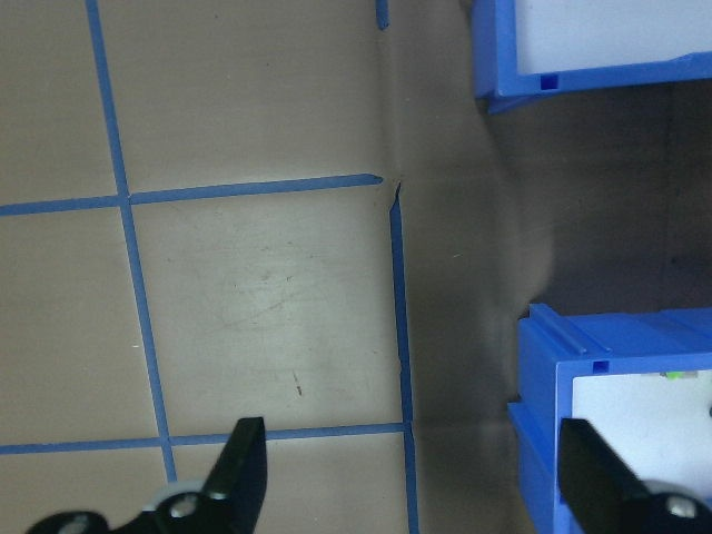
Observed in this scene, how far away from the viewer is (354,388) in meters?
0.492

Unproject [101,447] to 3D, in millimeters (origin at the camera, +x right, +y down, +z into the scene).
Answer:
(-258, 180, 513)

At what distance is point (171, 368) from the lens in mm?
493

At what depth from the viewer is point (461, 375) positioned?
48.6 cm

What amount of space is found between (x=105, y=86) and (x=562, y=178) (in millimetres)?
403

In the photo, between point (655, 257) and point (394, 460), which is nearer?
point (655, 257)

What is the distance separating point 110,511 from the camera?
1.730 ft

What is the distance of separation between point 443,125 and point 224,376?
308 millimetres

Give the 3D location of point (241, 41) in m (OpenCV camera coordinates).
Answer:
(-0.100, -0.190, 0.432)

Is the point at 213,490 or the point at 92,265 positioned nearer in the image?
the point at 213,490

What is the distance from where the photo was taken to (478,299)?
1.546 feet

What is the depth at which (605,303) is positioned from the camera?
468 millimetres

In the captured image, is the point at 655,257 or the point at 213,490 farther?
the point at 655,257

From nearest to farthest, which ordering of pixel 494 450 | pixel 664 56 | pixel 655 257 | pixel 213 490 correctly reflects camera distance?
pixel 213 490, pixel 664 56, pixel 655 257, pixel 494 450

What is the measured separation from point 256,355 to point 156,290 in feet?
0.362

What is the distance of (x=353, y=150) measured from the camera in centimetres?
44.7

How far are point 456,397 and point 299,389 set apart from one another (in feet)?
0.492

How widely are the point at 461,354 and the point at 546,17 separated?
29.3 centimetres

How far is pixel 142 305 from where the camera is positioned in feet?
1.577

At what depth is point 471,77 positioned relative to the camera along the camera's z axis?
43.3 centimetres

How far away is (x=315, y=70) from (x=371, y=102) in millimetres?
54

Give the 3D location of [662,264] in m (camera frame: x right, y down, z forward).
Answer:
(0.270, -0.003, 0.460)

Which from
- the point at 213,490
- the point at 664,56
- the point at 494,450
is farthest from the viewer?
the point at 494,450
